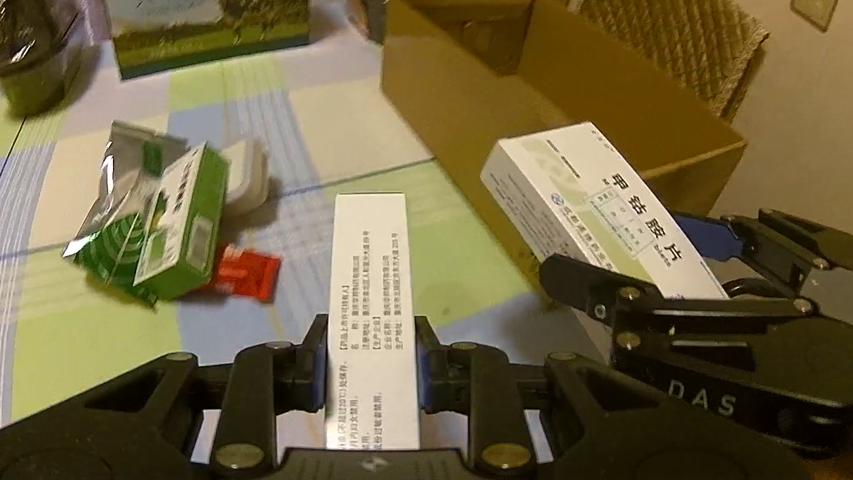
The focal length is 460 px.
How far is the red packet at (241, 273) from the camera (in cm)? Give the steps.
Actual size ≈ 3.6 cm
Edge pixels: (237, 296), (247, 248)
Size in the image = sqrt((247 - 237)^2 + (296 - 248)^2) = 49 px
Depth = focal length * actual size / size in the image = 460 * 3.6 / 49 = 33.8 cm
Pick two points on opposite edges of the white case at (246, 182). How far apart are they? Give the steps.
Actual size ≈ 6.1 cm
Edge pixels: (242, 139), (249, 213)
Size in the image = sqrt((249 - 242)^2 + (213 - 139)^2) = 74 px
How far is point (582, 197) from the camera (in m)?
0.188
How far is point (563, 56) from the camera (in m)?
0.496
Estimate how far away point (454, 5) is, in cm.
47.3
